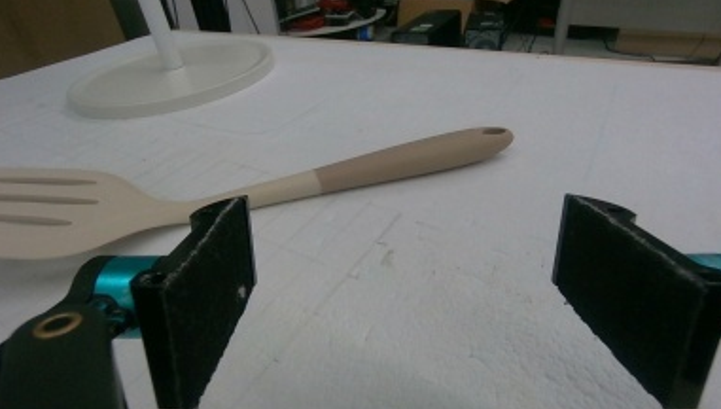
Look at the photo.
(1) Out of the surface at 426,16 and the surface at 561,375, which is closer in?
Solution: the surface at 561,375
(2) Is it the surface at 413,52 or the surface at 432,356 that's closer to the camera?
Solution: the surface at 432,356
(3) Estimate the distance between the camera and the surface at 464,373. Answer in millimeters.
Solution: approximately 137 millimetres
(4) Find the distance between the surface at 237,360 and the surface at 426,16. Answer in millimeters.
Solution: approximately 1923 millimetres
(5) Where along the depth axis is the surface at 237,360, counting from the camera? Answer in millimeters.
Solution: approximately 150 millimetres
(6) What's the distance between the surface at 432,356 and the surface at 464,373? Answer in millimeters.
Solution: approximately 12 millimetres
(7) Tell me the distance from the viewpoint to the surface at 515,23. Answer in millimeters.
Solution: approximately 2463 millimetres
